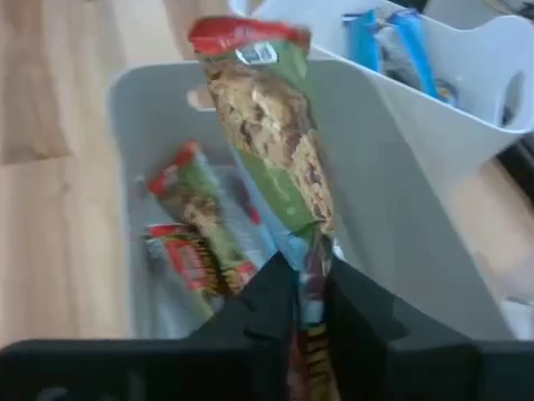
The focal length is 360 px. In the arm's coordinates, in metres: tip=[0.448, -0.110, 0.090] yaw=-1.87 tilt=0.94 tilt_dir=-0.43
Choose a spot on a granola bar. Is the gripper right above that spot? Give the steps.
Granola bar: pixel (269, 134)
Going straight down, the gripper lands at: (305, 263)
Offset right in the picture ≈ -0.017 m
Offset up in the picture ≈ 0.021 m
Picture right, in the arm's axes = (cos(yaw), sin(yaw)) = (cos(-1.87), sin(-1.87)) = (-0.295, -0.956)
Picture up, in the arm's axes = (-sin(yaw), cos(yaw)) = (0.956, -0.295)
Move = offset right · picture right + offset up · picture up = -0.017 · (-0.295, -0.956) + 0.021 · (0.956, -0.295) = (0.025, 0.010) m
New position = tip + move = (0.448, -0.110) + (0.025, 0.010) = (0.473, -0.100) m
Distance to move = √(0.025² + 0.010²) = 0.027 m
Lined up (within 0.02 m)? 0.027 ≥ 0.02, so no
